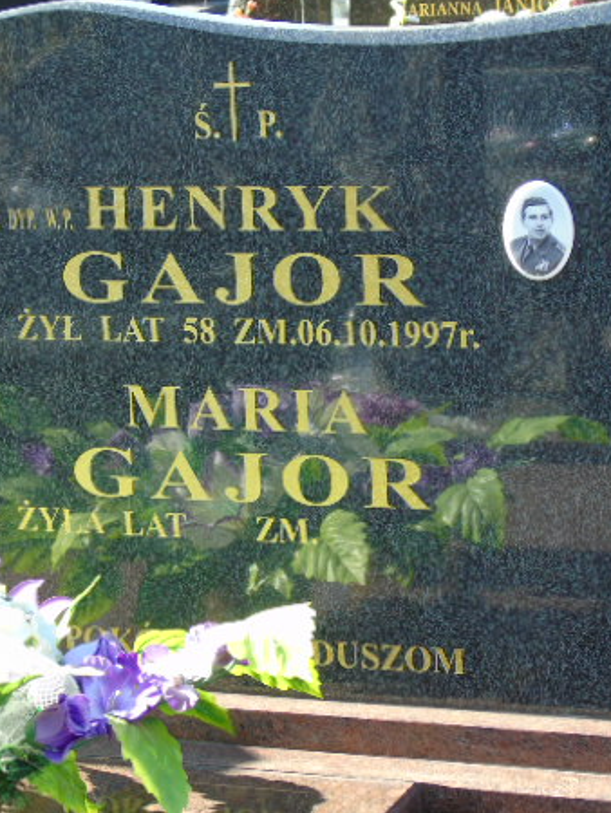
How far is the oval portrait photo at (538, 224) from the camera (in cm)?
321.9
